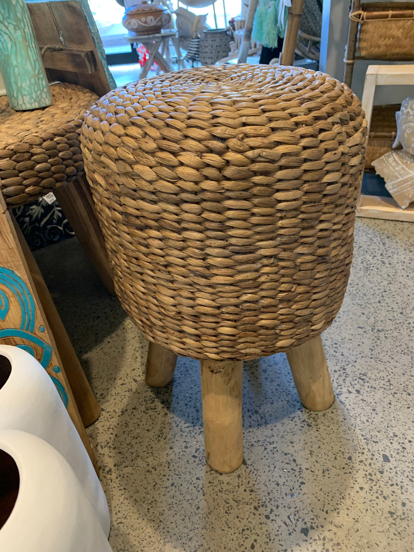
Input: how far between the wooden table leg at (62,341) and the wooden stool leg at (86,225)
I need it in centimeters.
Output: 25.6 cm.
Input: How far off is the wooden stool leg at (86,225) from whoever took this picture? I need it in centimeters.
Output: 101.1 cm.
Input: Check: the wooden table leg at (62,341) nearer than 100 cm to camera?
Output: Yes.
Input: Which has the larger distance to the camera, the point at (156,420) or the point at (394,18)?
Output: The point at (394,18).
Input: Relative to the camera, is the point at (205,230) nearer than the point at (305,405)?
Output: Yes.
